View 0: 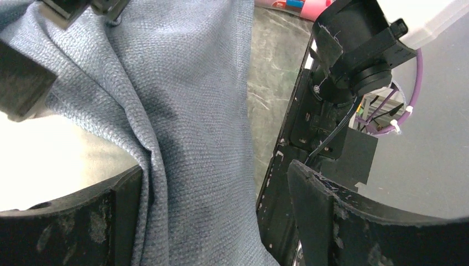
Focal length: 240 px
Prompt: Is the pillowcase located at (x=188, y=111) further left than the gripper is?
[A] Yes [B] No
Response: [A] Yes

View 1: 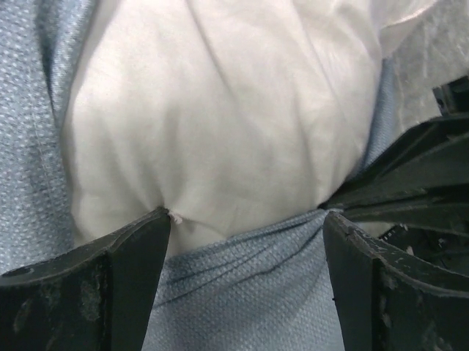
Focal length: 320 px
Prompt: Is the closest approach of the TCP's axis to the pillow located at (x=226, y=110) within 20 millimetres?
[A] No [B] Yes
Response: [A] No

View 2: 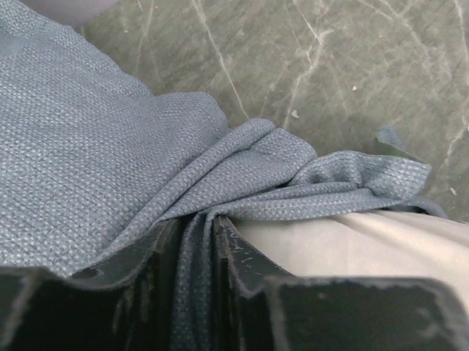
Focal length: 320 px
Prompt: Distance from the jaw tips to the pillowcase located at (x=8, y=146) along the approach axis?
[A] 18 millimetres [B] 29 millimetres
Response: [A] 18 millimetres

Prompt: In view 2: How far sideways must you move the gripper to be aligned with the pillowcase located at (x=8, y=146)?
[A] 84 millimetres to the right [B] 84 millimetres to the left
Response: [B] 84 millimetres to the left

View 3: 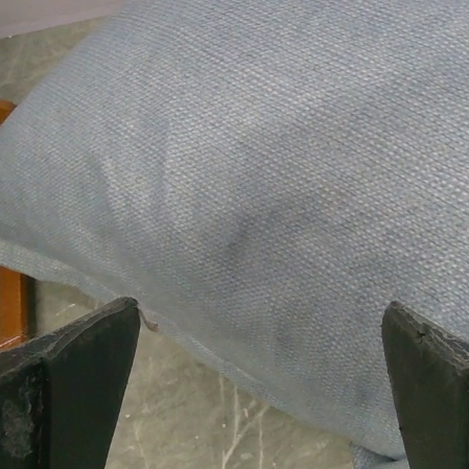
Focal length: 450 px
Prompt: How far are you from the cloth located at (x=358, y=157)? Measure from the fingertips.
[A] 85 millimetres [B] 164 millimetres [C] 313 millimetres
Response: [A] 85 millimetres

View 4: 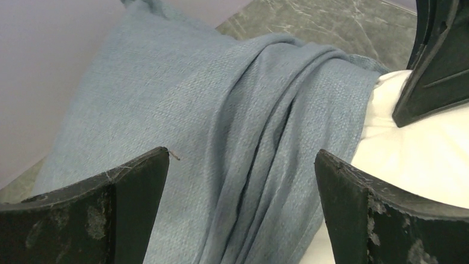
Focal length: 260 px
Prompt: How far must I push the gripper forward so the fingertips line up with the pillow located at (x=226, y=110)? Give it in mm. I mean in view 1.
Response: 20 millimetres

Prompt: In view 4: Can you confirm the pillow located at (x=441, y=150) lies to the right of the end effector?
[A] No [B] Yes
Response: [B] Yes

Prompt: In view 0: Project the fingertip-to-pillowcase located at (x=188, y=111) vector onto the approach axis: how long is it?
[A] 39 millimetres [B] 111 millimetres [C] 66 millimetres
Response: [A] 39 millimetres

